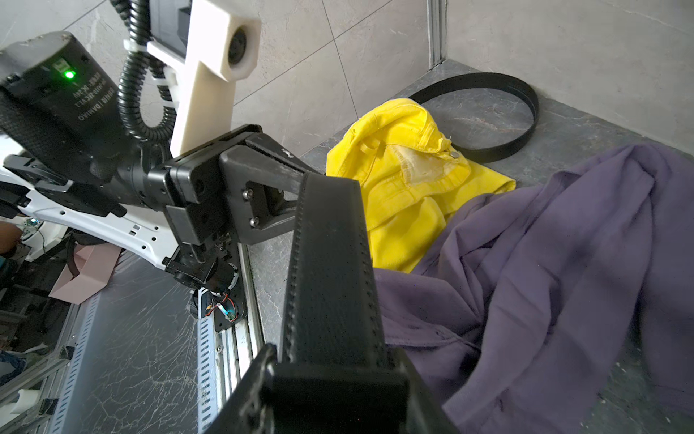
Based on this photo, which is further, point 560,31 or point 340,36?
point 340,36

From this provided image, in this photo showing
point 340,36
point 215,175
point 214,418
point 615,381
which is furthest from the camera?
point 340,36

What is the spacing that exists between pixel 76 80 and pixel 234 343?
17.05 inches

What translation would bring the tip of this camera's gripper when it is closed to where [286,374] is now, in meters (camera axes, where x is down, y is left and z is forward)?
(-0.009, 0.014, -0.026)

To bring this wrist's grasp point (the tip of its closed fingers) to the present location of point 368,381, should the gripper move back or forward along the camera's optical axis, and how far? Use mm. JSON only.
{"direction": "back", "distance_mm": 26}

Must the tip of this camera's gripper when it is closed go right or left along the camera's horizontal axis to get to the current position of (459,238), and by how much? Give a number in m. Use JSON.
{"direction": "right", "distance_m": 0.191}

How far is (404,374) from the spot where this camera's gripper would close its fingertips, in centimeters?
3.2

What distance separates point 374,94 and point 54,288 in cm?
104.1

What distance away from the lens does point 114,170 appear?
7.15 inches

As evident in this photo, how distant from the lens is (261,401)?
0.069 meters

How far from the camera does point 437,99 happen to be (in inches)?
23.86

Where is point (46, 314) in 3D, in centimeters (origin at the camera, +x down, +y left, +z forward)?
(27.7, 87.9, 73.9)

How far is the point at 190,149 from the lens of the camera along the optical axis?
0.507ft

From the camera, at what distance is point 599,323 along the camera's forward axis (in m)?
0.274

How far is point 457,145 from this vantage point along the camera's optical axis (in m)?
0.484

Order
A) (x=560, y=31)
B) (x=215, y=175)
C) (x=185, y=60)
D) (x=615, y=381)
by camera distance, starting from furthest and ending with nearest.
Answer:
(x=560, y=31)
(x=615, y=381)
(x=215, y=175)
(x=185, y=60)

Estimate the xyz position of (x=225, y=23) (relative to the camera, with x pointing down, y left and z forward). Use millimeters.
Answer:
(-82, 50, 111)

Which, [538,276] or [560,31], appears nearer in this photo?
[538,276]

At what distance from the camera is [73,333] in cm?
64.6

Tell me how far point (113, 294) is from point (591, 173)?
1.062m

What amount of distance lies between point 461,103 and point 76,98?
25.40 inches

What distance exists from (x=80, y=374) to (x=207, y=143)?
0.744m

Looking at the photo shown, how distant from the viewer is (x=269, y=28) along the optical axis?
55.0 cm

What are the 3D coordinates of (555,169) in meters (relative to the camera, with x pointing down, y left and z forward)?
(-0.075, -0.372, 0.408)

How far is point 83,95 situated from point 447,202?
45.5cm

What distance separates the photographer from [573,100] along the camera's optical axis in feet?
1.505
